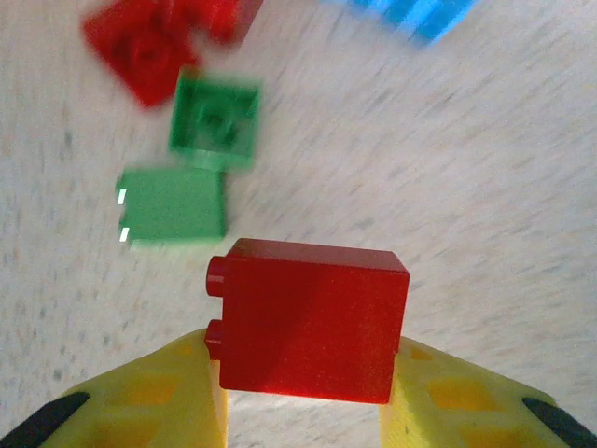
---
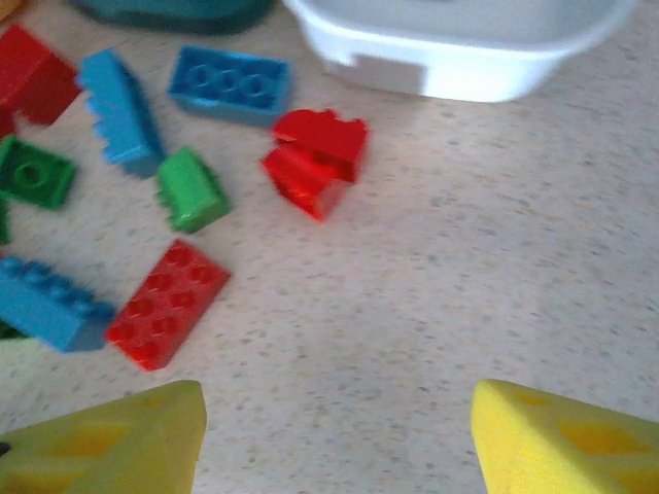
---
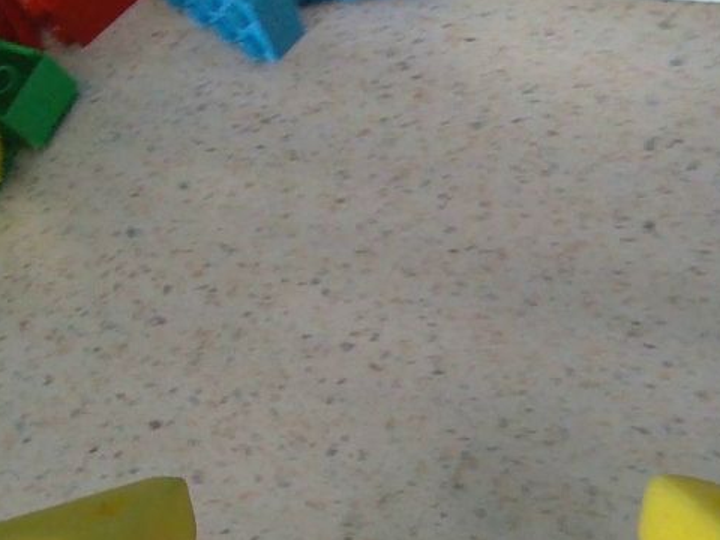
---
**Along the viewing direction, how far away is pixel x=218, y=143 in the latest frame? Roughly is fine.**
Looks like 9 inches.

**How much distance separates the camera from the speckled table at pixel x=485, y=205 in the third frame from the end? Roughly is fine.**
The camera is 7 inches from the speckled table at pixel x=485, y=205 in the third frame from the end.

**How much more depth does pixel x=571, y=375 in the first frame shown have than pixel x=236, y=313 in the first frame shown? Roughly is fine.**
That's about 4 inches.

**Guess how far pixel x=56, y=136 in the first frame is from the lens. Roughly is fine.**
It's roughly 6 inches from the lens.

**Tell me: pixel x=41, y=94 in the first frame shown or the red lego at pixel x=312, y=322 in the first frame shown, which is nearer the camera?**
That would be the red lego at pixel x=312, y=322 in the first frame shown.

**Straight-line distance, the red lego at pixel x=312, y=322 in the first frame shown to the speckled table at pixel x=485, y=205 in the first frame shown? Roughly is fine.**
~5 inches

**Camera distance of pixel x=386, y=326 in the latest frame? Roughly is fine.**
Approximately 8 inches.

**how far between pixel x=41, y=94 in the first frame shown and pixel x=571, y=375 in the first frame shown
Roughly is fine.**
The distance is about 11 inches.

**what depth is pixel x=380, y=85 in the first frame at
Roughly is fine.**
Around 6 inches.

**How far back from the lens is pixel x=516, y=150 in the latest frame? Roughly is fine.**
8 inches, roughly.

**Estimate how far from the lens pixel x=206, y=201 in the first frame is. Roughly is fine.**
Depth: 6 inches.

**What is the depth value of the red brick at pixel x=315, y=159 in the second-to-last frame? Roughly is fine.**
Roughly 8 inches from the viewpoint.

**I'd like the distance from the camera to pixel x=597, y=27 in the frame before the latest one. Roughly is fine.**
It's about 6 inches away.

